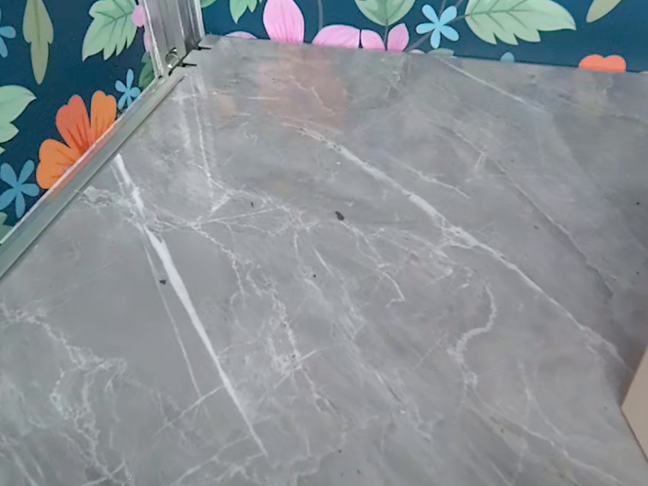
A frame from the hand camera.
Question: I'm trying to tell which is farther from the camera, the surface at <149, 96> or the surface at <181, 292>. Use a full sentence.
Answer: In terms of distance to the camera, between the surface at <149, 96> and the surface at <181, 292> the larger belongs to the surface at <149, 96>.

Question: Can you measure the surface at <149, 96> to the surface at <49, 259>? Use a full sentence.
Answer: Between the surface at <149, 96> and the surface at <49, 259>, the distance is 0.173 metres.

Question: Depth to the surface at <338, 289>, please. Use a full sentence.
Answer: The surface at <338, 289> has a depth from the camera of 0.257 metres.

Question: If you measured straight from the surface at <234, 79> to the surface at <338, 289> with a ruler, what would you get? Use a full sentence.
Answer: From the surface at <234, 79> to the surface at <338, 289> it is 0.200 metres.

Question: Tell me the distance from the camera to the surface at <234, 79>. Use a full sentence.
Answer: The z-distance from the camera to the surface at <234, 79> is 0.395 metres.

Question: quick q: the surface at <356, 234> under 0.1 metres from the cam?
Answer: No.

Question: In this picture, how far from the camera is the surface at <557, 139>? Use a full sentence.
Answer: The camera sees the surface at <557, 139> at a depth of 0.333 metres.

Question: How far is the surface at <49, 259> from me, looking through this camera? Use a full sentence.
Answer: Measured from the camera, the surface at <49, 259> is 0.275 metres away.

